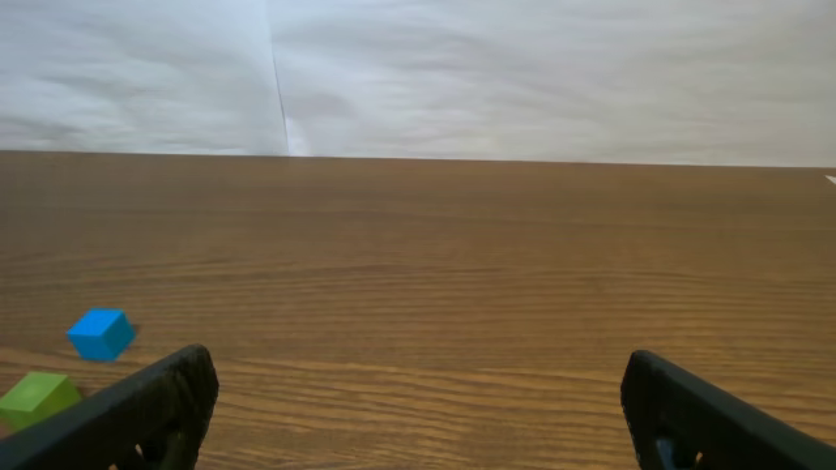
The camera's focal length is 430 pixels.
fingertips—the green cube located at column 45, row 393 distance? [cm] 28.7 cm.
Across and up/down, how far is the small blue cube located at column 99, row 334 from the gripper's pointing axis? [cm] Left by 23.1 cm, down by 13.1 cm.
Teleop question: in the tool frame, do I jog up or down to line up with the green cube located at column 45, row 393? Down.
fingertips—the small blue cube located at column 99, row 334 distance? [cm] 31.0 cm.
